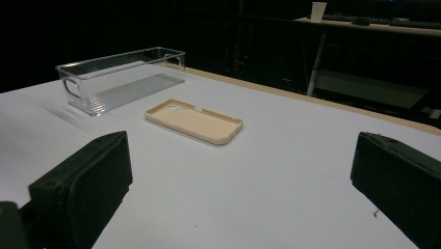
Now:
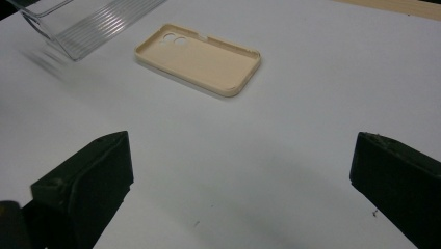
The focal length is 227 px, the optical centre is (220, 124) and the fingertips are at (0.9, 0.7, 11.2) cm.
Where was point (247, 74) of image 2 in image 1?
[233, 131]
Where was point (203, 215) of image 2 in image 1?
[201, 220]
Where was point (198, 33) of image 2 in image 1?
[195, 106]
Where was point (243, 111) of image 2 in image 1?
[231, 154]
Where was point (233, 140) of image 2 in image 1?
[224, 171]
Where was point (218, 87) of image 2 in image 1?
[211, 137]
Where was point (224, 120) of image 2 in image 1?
[216, 159]
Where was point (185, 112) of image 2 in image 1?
[184, 153]
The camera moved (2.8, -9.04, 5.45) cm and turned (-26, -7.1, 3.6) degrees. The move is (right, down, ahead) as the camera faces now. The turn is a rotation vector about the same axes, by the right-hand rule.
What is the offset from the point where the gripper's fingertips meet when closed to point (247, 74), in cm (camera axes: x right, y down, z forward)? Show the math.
Match in image 1: (233, 131)
Lens distortion: small
With the camera's turn undone = (233, 131) rotated by (26, 7.1, -3.6) degrees = (262, 19)
Disparity in y = 19 - 74 = -55 px
Pixels from centre = 19 - 124 = -105 px
Depth = (focal length * move down - pixels from centre * move ahead) / disparity = (227 * (-9.04) - (-105) * 5.45) / (-55) = (-2052.08 - (-572.25)) / (-55) = -1479.83 / (-55) = 26.9 cm
Right of the camera = (x - centre x) * depth / focal length = (247 - 220) * 26.9 / 227 = 3.2 cm
Down from the camera = (y - centre y) * depth / focal length = (74 - 124) * 26.9 / 227 = -5.9 cm
Offset = (right, down, depth) - fingertips = (3.2, -5.9, 26.9) - (0.9, 0.7, 11.2) = (2.3, -6.6, 15.7) cm
Between the fingers? no
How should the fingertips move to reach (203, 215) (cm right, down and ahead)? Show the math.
Match in image 1: (201, 220)
Lens distortion: small
With the camera's turn undone = (201, 220) rotated by (26, 7.1, -3.6) degrees = (232, 112)
Disparity in y = 112 - 215 = -103 px
Pixels from centre = 112 - 124 = -12 px
Depth = (focal length * move down - pixels from centre * move ahead) / disparity = (227 * (-9.04) - (-12) * 5.45) / (-103) = (-2052.08 - (-65.4)) / (-103) = -1986.68 / (-103) = 19.3 cm
Right of the camera = (x - centre x) * depth / focal length = (203 - 220) * 19.3 / 227 = -1.4 cm
Down from the camera = (y - centre y) * depth / focal length = (215 - 124) * 19.3 / 227 = 7.7 cm
Offset = (right, down, depth) - fingertips = (-1.4, 7.7, 19.3) - (0.9, 0.7, 11.2) = (-2.3, 7.0, 8.1) cm
Between the fingers? no
